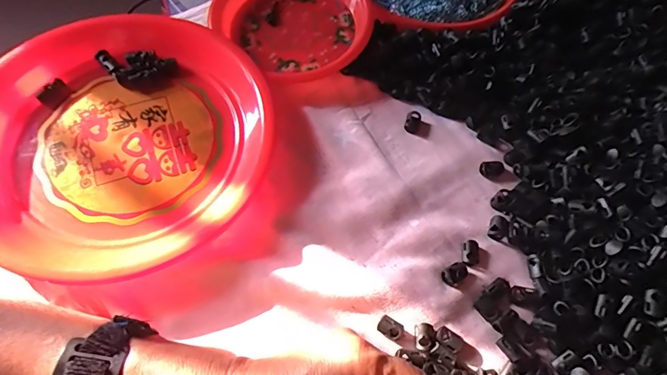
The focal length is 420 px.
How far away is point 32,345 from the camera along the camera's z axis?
0.242 meters

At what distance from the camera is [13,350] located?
24.0cm

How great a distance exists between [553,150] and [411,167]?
0.426 ft

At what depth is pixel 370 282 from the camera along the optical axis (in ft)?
1.079

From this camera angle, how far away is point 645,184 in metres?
0.345

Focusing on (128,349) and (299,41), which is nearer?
(128,349)

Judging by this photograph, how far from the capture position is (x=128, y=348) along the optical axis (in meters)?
0.247

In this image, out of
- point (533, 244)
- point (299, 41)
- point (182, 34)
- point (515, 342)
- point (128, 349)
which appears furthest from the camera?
point (299, 41)

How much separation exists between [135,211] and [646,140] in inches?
17.75

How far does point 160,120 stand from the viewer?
1.238 ft

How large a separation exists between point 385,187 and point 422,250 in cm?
6.3

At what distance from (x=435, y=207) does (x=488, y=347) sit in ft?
0.391

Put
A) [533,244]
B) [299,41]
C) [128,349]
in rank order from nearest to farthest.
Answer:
[128,349] < [533,244] < [299,41]

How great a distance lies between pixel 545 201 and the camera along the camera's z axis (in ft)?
1.191

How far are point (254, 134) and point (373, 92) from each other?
0.437ft

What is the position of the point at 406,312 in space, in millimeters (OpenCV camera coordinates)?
(57, 97, 323)

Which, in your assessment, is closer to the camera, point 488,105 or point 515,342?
point 515,342

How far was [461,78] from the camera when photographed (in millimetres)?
415

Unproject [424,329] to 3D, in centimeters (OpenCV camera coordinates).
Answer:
(6.8, 10.6, 31.2)

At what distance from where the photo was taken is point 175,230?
33.6 cm

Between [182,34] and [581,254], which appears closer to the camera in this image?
[581,254]

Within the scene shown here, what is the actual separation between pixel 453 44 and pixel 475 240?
0.203 m

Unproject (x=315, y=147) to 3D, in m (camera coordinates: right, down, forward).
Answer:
(-0.017, -0.037, 0.386)
